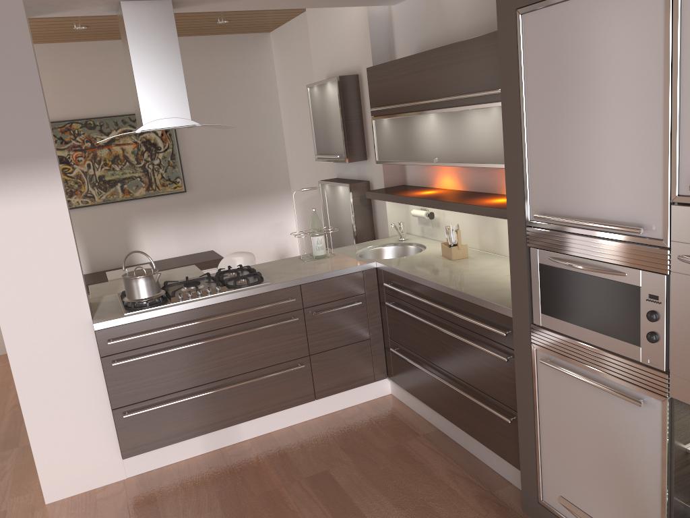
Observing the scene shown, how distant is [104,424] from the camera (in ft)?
10.3

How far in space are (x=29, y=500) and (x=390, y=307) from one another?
2192 millimetres

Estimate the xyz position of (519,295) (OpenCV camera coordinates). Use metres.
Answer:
(0.69, 0.14, 2.35)

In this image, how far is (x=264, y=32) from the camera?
6026 mm

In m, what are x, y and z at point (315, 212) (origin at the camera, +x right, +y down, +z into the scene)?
(-0.19, -0.30, 3.76)

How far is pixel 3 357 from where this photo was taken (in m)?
5.47

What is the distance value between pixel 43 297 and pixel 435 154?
212cm

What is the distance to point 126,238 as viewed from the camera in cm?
583

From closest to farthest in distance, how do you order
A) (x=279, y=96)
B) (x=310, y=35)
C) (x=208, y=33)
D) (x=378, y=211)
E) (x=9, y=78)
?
1. (x=9, y=78)
2. (x=378, y=211)
3. (x=310, y=35)
4. (x=208, y=33)
5. (x=279, y=96)

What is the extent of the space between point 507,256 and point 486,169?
50 centimetres

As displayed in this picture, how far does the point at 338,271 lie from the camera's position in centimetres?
348

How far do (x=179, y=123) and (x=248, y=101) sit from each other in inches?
123

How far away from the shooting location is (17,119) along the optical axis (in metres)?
2.76

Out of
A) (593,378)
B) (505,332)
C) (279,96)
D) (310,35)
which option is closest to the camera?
(593,378)

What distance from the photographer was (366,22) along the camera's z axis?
13.0ft

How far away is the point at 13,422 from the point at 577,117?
403 cm

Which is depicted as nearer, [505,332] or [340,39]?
[505,332]

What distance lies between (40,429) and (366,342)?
1.82 meters

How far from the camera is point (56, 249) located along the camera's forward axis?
2.91 m

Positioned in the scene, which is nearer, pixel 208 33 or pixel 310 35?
pixel 310 35

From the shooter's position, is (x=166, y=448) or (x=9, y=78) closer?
(x=9, y=78)

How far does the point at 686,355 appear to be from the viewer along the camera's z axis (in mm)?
1717

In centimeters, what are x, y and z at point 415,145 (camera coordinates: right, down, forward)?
(40, -64, 339)
